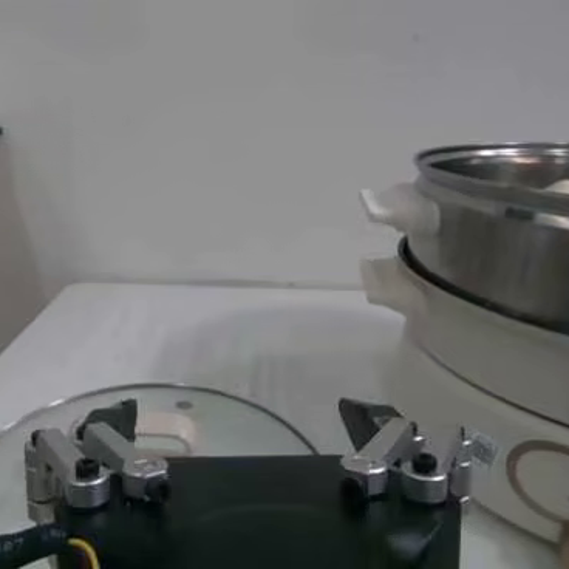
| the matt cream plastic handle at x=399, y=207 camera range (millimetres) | 340 |
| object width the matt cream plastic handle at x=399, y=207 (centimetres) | 4.6 |
